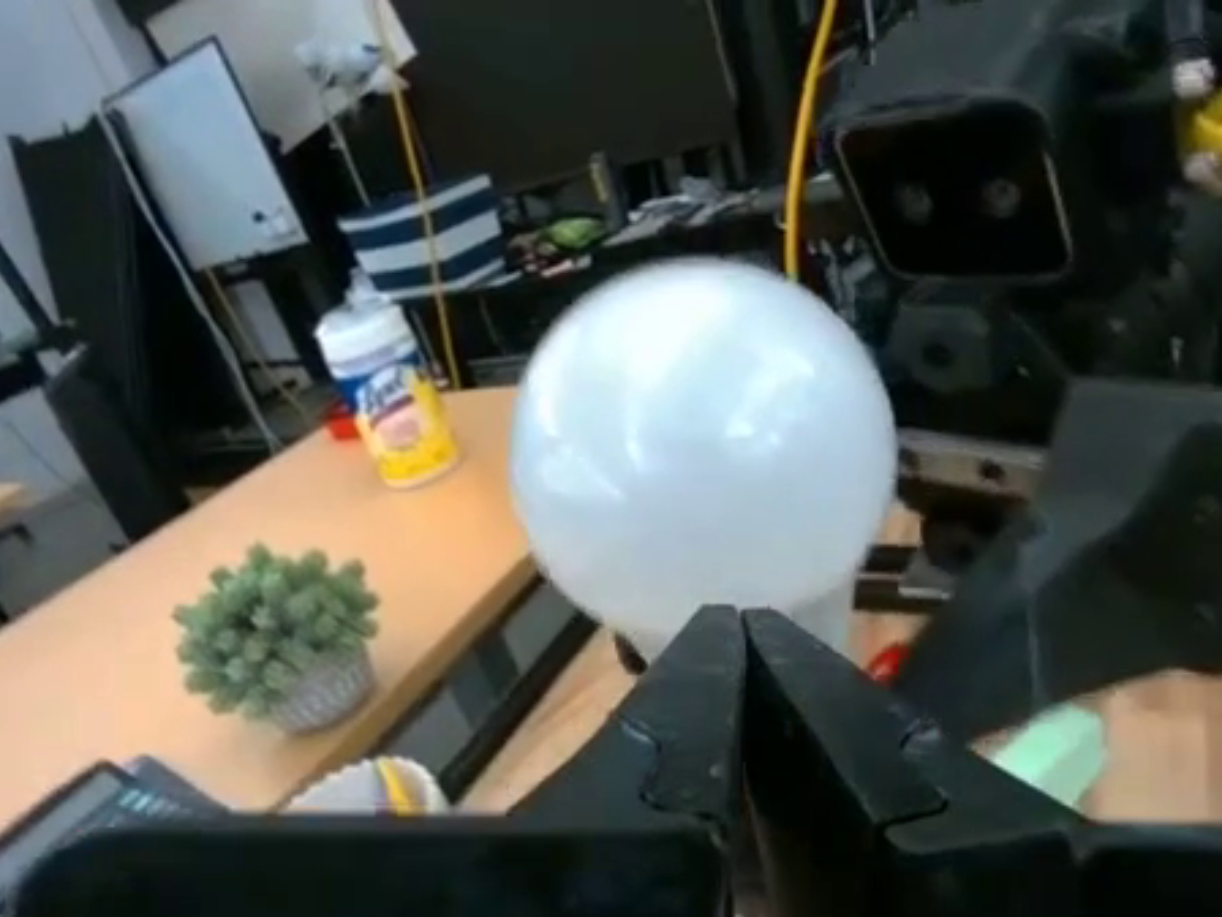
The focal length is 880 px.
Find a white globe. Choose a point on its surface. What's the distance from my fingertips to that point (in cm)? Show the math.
Where the fingertips would meet: pixel (726, 651), depth ~ 11.0 cm
White globe: pixel (706, 425), depth ~ 12.1 cm
Forward = object depth - fingertip depth = 12.1 - 11.0 = 1.1 cm
Right of the fingertips ~ -0.2 cm
Down from the fingertips ~ -2.9 cm
Straight-line distance = sqrt(forward**2 + right**2 + down**2) = sqrt(1.1**2 + (-0.2)**2 + (-2.9)**2) = 3.1 cm
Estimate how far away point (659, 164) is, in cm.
336.5
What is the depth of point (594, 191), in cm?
254.0
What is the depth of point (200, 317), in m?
3.956
